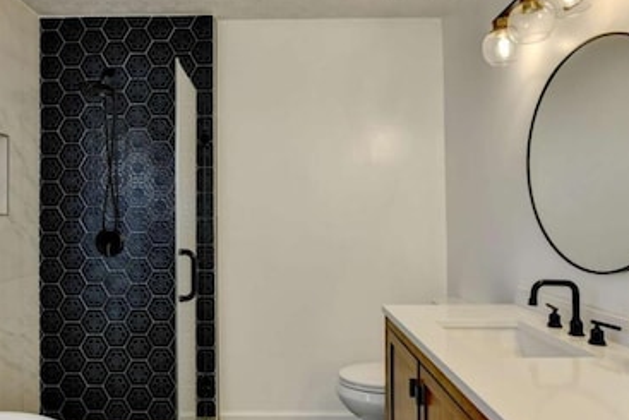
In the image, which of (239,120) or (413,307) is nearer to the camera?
(413,307)

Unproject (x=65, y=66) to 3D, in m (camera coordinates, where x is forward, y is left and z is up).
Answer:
(2.91, 1.55, 0.89)

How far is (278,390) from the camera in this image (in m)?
2.98

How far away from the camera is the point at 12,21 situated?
2608mm

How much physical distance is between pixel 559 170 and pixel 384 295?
1457mm

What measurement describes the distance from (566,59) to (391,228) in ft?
4.87

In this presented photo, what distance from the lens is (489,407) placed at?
101cm

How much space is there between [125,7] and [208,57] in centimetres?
55

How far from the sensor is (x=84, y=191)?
2.90 m

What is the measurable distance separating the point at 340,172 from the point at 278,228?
524mm

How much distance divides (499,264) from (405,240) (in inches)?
30.7

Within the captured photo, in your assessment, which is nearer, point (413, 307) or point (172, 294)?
point (413, 307)

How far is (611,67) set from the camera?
155 cm

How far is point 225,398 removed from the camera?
2.96m

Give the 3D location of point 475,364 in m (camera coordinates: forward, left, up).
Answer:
(1.28, -0.42, -0.40)

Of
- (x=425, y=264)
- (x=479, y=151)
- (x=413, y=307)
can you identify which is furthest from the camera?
(x=425, y=264)

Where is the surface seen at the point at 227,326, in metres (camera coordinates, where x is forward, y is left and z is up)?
(2.98, 0.56, -0.73)

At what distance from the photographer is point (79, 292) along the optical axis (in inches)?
113

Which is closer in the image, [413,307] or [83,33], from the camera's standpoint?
[413,307]

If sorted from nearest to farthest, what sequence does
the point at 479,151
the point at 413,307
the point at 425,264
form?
the point at 413,307
the point at 479,151
the point at 425,264

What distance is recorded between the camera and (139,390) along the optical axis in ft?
9.52

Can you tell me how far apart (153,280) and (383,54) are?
2.01 meters

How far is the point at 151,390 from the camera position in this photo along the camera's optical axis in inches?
114
